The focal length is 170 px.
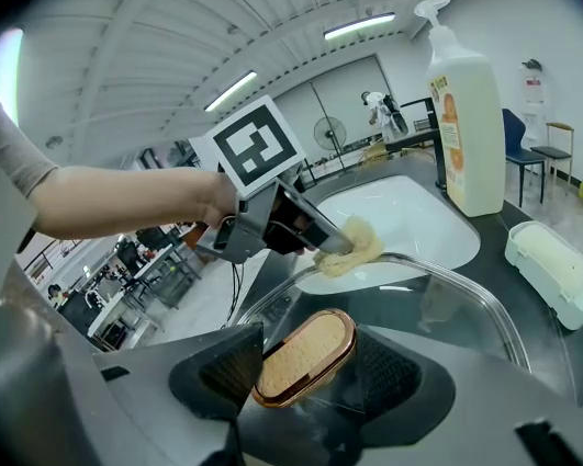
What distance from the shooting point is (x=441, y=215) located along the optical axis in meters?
0.218

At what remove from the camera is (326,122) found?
11.802ft

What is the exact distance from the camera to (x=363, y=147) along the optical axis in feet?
12.057

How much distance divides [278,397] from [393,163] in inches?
28.52

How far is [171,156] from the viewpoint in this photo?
13.591ft

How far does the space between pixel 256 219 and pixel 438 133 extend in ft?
1.113

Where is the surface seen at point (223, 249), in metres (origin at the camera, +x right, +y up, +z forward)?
(-0.075, -0.017, 0.177)

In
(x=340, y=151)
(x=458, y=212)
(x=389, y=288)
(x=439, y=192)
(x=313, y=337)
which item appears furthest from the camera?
(x=340, y=151)

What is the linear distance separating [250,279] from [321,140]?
358.4 cm

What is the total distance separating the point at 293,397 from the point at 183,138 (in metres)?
5.166

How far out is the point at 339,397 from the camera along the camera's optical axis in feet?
0.309

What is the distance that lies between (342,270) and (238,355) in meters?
0.166

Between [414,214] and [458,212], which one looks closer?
[458,212]

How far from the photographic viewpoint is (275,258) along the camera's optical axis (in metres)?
0.367

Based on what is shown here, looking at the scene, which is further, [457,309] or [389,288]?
[389,288]

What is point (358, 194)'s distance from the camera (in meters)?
0.483

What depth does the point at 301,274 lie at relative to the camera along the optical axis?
245mm

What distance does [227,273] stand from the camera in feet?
7.944

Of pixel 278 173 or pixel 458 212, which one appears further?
pixel 458 212

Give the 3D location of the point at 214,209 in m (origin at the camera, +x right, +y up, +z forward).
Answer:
(-0.085, 0.026, 0.177)

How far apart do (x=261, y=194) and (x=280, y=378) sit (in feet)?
0.435

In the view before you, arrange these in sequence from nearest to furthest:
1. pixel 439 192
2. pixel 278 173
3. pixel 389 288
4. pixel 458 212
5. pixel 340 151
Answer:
pixel 278 173 < pixel 389 288 < pixel 458 212 < pixel 439 192 < pixel 340 151

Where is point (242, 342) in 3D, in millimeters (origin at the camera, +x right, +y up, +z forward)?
(-25, -52, 70)
